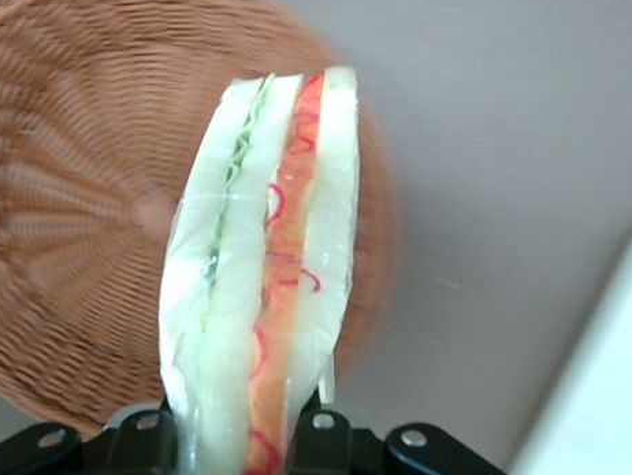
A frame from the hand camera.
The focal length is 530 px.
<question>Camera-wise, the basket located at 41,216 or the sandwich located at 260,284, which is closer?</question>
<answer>the sandwich</answer>
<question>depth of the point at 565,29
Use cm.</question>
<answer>30.9 cm</answer>
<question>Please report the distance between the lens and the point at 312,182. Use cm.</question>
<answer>14.7 cm</answer>
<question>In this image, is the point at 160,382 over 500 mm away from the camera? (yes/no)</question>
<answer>no</answer>
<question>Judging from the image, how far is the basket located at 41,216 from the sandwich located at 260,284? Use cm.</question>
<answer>26.2 cm</answer>
